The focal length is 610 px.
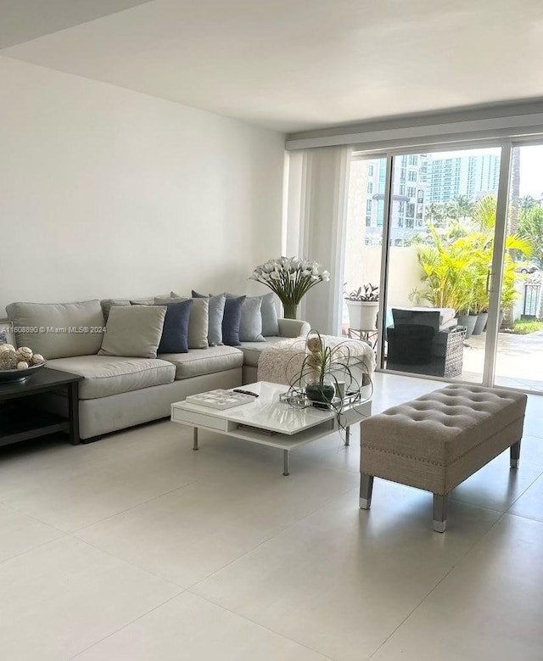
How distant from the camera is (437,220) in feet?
19.8

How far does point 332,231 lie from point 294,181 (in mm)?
763

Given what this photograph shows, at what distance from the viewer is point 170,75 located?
179 inches

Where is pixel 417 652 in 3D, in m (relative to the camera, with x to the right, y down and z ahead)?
(0.47, 1.03, 1.95)

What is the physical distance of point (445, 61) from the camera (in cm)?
405

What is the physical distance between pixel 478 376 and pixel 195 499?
3737 millimetres

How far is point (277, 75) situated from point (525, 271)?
9.35ft

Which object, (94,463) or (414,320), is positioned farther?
(414,320)

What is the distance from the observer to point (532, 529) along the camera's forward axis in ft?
9.36

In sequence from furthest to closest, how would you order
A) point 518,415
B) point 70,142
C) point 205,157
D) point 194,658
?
1. point 205,157
2. point 70,142
3. point 518,415
4. point 194,658

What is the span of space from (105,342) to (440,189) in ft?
11.6

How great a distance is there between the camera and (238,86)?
481cm

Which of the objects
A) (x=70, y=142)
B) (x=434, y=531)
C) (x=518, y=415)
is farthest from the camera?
(x=70, y=142)

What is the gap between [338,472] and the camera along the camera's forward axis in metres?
3.56

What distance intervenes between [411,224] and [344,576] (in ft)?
14.7

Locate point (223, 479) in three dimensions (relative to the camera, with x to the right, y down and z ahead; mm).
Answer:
(-266, 830, 3381)

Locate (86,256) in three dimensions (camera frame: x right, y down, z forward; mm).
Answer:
(-1483, -593, 4891)

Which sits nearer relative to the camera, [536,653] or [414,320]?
[536,653]

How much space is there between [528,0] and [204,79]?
2.41 meters

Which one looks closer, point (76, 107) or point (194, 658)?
point (194, 658)

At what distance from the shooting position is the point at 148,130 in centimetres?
527

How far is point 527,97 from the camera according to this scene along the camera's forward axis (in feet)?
16.4

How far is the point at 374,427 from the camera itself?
296cm
